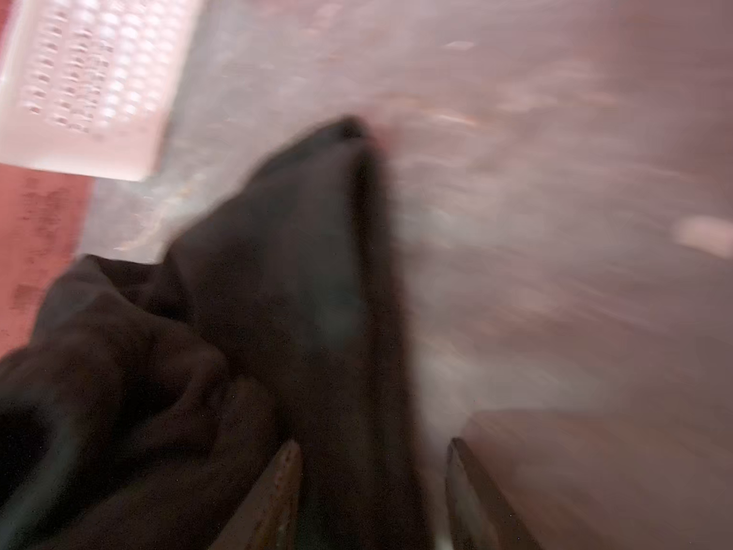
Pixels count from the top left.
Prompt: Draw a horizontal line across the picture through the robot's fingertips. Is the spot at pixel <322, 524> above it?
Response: No.

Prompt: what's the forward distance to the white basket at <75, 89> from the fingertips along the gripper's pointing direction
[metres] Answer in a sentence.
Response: For the fingertips to be even with the white basket at <75, 89>, the arm must advance 0.217 m.

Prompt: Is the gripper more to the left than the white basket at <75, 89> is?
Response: no

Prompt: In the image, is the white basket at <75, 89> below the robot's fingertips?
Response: No.

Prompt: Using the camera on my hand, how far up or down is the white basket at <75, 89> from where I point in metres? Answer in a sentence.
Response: Relative to where the jaws point in the wrist view, the white basket at <75, 89> is 0.097 m up.

